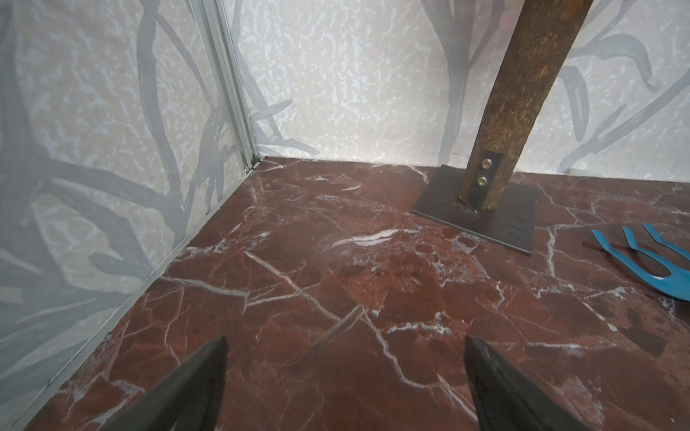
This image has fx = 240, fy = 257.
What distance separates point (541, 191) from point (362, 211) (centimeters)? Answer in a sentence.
Going straight from point (541, 191) to point (362, 211) covers 27.7 centimetres.

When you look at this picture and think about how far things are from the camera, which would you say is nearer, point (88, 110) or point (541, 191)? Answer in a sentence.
Looking at point (88, 110) and point (541, 191), the camera sits closer to point (88, 110).

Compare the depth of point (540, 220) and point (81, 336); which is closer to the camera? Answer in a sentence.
Point (540, 220) and point (81, 336) differ in depth, and the closer of them is point (81, 336).

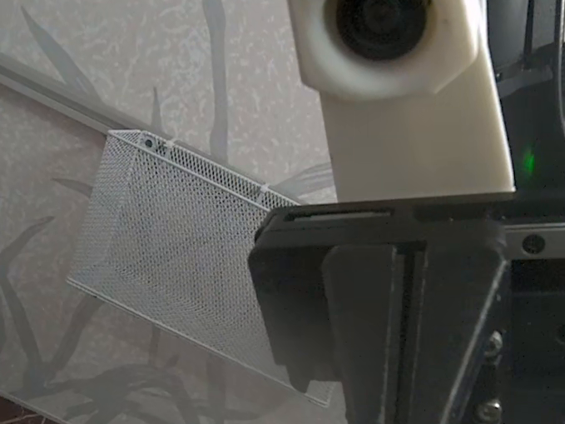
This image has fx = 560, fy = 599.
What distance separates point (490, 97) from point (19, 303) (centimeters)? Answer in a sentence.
Going straight from point (490, 97) to point (19, 303) covers 83.3 centimetres.

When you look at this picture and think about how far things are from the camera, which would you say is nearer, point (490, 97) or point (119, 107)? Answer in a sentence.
Looking at point (490, 97) and point (119, 107), the camera sits closer to point (490, 97).

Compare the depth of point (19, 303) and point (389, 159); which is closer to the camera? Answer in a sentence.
Point (19, 303) and point (389, 159) differ in depth, and the closer of them is point (389, 159).

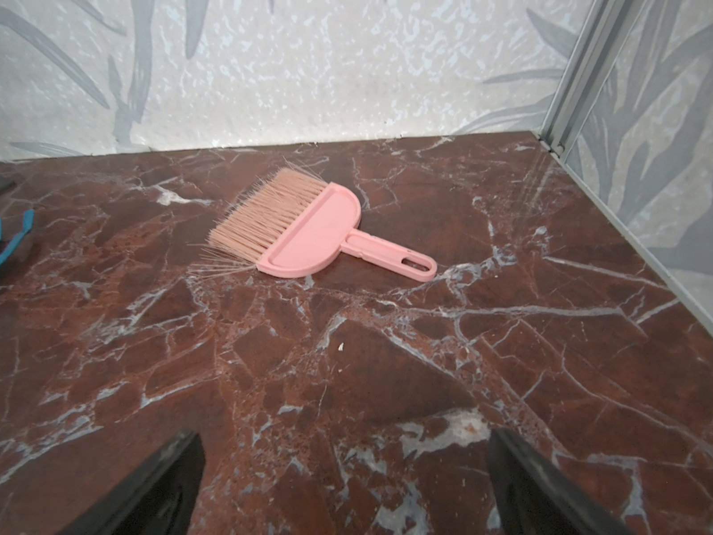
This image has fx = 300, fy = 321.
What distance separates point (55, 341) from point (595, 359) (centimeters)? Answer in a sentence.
Going straight from point (55, 341) to point (595, 359) covers 37.5 centimetres.

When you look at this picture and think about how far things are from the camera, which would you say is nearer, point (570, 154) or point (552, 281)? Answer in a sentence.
Looking at point (570, 154) and point (552, 281), the camera sits closer to point (552, 281).

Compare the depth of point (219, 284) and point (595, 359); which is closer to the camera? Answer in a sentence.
Point (219, 284) and point (595, 359) differ in depth, and the closer of them is point (595, 359).

